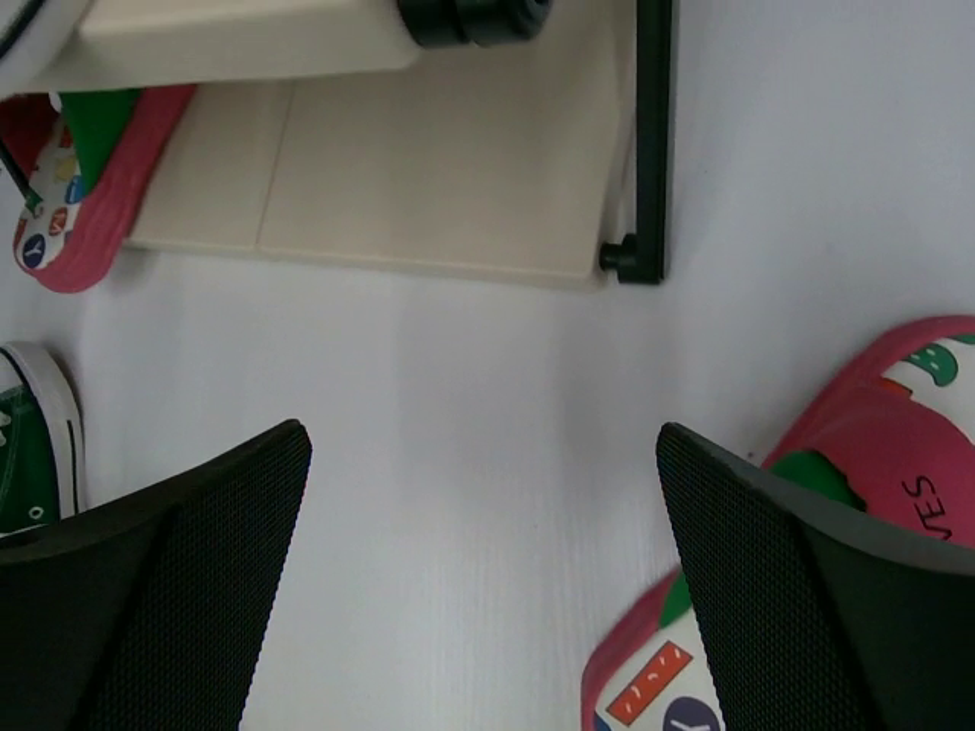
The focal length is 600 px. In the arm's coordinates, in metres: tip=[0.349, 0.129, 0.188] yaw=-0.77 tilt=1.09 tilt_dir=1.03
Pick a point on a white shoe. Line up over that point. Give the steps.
White shoe: at (35, 26)
Where the gripper would land: (622, 452)
Gap right in the image ≈ -0.085 m
Gap up in the image ≈ 0.095 m
Image right, in the arm's axes = (cos(yaw), sin(yaw)) = (cos(-0.77), sin(-0.77)) = (0.718, -0.696)
Image up, in the arm's axes = (-sin(yaw), cos(yaw)) = (0.696, 0.718)
Move = gap right * image right + gap up * image up = -0.085 * (0.718, -0.696) + 0.095 * (0.696, 0.718) = (0.005, 0.127) m
Target = tip + move = (0.349, 0.129) + (0.005, 0.127) = (0.354, 0.256) m
Distance to move = sqrt(0.005^2 + 0.127^2) = 0.127 m
Lined up before the move (within 0.02 m)? 0.127 >= 0.02, so no
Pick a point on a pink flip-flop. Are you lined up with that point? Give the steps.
Pink flip-flop: at (891, 422)
Where the gripper would land: (622, 452)
Gap right in the image ≈ 0.108 m
Gap up in the image ≈ 0.008 m
Image right, in the arm's axes = (cos(yaw), sin(yaw)) = (cos(-0.77), sin(-0.77)) = (0.718, -0.696)
Image up, in the arm's axes = (-sin(yaw), cos(yaw)) = (0.696, 0.718)
Move = gap right * image right + gap up * image up = 0.108 * (0.718, -0.696) + 0.008 * (0.696, 0.718) = (0.083, -0.069) m
Target = tip + move = (0.349, 0.129) + (0.083, -0.069) = (0.432, 0.060) m
Distance to move = sqrt(0.083^2 + (-0.069)^2) = 0.108 m
Lined up (within 0.02 m)? 0.108 >= 0.02, so no
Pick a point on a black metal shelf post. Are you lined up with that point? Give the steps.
Black metal shelf post: at (637, 259)
Where the gripper would land: (622, 452)
Gap right in the image ≈ 0.016 m
Gap up in the image ≈ 0.095 m
Image right, in the arm's axes = (cos(yaw), sin(yaw)) = (cos(-0.77), sin(-0.77)) = (0.718, -0.696)
Image up, in the arm's axes = (-sin(yaw), cos(yaw)) = (0.696, 0.718)
Move = gap right * image right + gap up * image up = 0.016 * (0.718, -0.696) + 0.095 * (0.696, 0.718) = (0.078, 0.057) m
Target = tip + move = (0.349, 0.129) + (0.078, 0.057) = (0.427, 0.186) m
Distance to move = sqrt(0.078^2 + 0.057^2) = 0.097 m
Lined up (within 0.02 m)? 0.097 >= 0.02, so no
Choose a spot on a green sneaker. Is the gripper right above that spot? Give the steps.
Green sneaker: at (41, 442)
Where the gripper would land: (622, 452)
Gap right in the image ≈ -0.428 m
Gap up in the image ≈ 0.009 m
Image right, in the arm's axes = (cos(yaw), sin(yaw)) = (cos(-0.77), sin(-0.77)) = (0.718, -0.696)
Image up, in the arm's axes = (-sin(yaw), cos(yaw)) = (0.696, 0.718)
Move = gap right * image right + gap up * image up = -0.428 * (0.718, -0.696) + 0.009 * (0.696, 0.718) = (-0.301, 0.304) m
Target = tip + move = (0.349, 0.129) + (-0.301, 0.304) = (0.048, 0.433) m
Distance to move = sqrt((-0.301)^2 + 0.304^2) = 0.428 m
Lined up (within 0.02 m)? 0.428 >= 0.02, so no
